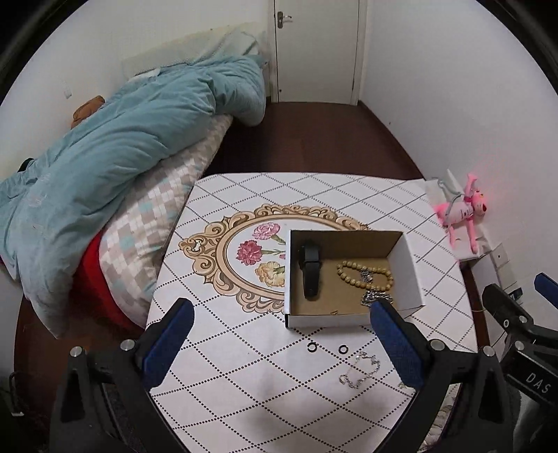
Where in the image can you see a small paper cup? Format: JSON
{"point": null}
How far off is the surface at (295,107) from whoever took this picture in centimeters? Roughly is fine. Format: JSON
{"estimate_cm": 184}
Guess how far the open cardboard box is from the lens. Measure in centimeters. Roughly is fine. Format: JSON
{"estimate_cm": 24}
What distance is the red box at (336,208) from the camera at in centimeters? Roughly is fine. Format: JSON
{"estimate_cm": null}
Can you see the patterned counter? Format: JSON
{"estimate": true}
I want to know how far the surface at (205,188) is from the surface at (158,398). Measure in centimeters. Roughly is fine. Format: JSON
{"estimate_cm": 43}
